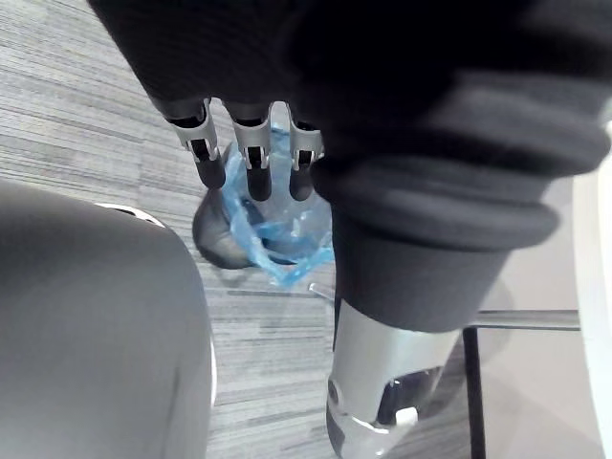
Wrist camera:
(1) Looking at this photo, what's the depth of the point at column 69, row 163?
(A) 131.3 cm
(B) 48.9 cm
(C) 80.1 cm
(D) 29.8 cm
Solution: B
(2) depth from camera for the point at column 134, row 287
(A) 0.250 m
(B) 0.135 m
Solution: B
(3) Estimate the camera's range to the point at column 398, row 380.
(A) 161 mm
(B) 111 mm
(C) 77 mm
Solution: C
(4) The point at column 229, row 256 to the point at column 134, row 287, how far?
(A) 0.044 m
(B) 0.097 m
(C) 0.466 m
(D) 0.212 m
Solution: C
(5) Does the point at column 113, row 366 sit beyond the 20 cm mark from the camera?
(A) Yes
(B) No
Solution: B
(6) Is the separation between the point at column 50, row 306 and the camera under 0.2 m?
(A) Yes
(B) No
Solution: A
